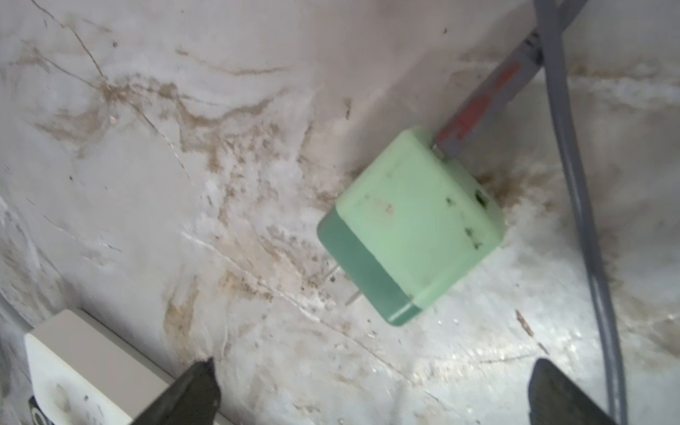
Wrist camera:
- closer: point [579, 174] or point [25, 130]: Point [579, 174]
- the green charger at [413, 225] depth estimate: 10.1 centimetres
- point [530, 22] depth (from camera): 9.2 centimetres
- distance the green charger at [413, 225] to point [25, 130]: 27.3 centimetres
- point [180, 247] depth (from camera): 20.5 centimetres
